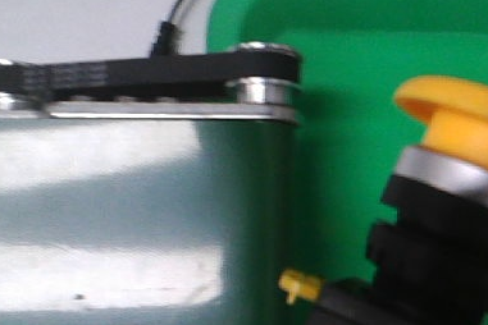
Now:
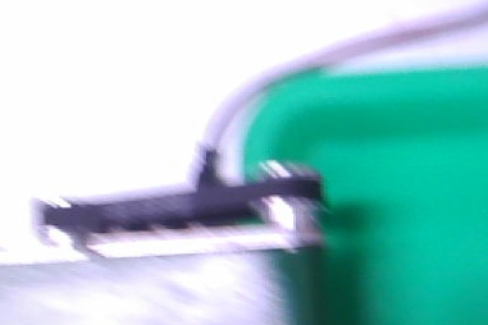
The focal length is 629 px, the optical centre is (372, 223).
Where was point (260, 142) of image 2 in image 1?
[227, 19]
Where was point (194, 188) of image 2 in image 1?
[157, 58]
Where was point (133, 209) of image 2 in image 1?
[95, 71]
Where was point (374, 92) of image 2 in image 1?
out of view
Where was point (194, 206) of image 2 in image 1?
[160, 73]
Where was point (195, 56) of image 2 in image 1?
out of view
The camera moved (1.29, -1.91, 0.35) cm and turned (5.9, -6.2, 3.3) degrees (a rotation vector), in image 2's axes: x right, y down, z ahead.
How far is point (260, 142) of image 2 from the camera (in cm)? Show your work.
Same point in image 1: (227, 19)
Lens distortion: small
Without the rotation = (227, 19) rotated by (-5.9, 6.2, -3.3) degrees = (291, 98)
Parallax in y = 98 - 142 = -44 px
Pixels from centre = 98 - 223 = -125 px
Depth = (focal length * move down - pixels from centre * move ahead) / parallax = (629 * (-1.91) - (-125) * 0.35) / (-44) = (-1201.39 - (-43.75)) / (-44) = -1157.64 / (-44) = 26.3 cm
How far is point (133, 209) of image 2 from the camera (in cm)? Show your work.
Same point in image 1: (95, 71)
Lens distortion: small
Without the rotation = (95, 71) rotated by (-5.9, 6.2, -3.3) degrees = (171, 156)
Parallax in y = 156 - 209 = -53 px
Pixels from centre = 156 - 223 = -67 px
Depth = (focal length * move down - pixels from centre * move ahead) / parallax = (629 * (-1.91) - (-67) * 0.35) / (-53) = (-1201.39 - (-23.45)) / (-53) = -1177.94 / (-53) = 22.2 cm
